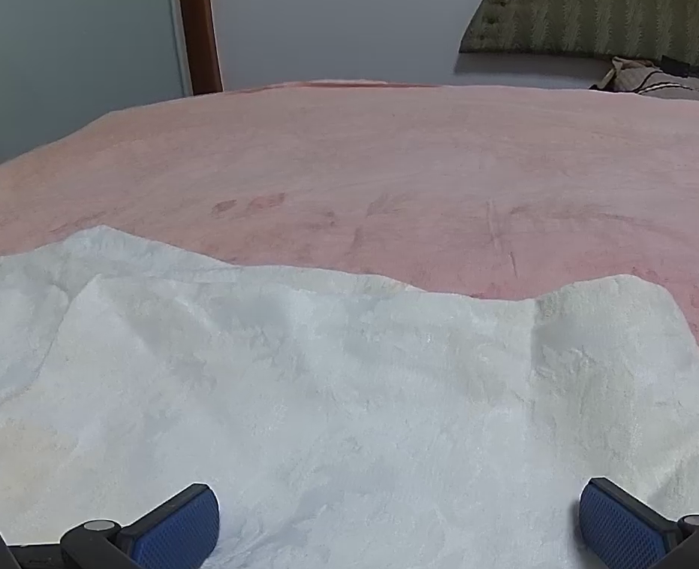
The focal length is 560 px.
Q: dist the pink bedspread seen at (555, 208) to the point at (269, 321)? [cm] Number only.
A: 20.3
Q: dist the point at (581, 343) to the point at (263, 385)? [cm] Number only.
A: 11.2
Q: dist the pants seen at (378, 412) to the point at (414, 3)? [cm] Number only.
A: 142.7
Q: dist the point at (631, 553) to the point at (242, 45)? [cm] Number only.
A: 170.4
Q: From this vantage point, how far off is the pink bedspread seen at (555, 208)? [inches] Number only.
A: 12.9
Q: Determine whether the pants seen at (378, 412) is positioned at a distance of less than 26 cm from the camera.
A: yes
